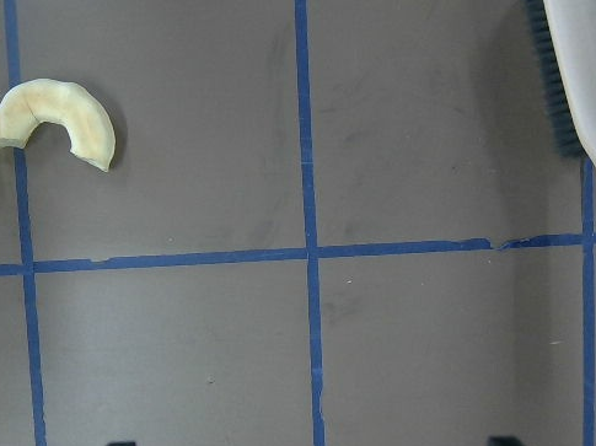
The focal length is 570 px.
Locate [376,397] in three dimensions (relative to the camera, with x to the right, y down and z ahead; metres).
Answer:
(0.069, 0.154, 0.499)

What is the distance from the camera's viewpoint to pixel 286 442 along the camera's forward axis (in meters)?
0.497

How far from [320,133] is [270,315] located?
0.162 metres

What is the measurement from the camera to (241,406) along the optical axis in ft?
1.620

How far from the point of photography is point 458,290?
499 millimetres

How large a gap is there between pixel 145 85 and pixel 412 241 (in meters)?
0.264

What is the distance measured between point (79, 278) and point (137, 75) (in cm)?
18.1

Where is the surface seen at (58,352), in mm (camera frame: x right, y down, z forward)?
(-210, 113, 485)

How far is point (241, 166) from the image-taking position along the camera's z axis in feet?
1.596

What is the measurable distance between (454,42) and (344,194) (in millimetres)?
157

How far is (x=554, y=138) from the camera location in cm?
49.7

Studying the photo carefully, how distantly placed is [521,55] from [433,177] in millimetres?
125

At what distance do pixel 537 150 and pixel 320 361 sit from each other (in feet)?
0.855

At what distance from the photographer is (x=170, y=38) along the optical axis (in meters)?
0.480

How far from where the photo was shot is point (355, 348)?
497mm

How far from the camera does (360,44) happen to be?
1.597 ft

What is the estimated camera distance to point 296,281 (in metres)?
0.492

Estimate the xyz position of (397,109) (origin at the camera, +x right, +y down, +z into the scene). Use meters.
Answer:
(0.084, -0.096, 0.491)
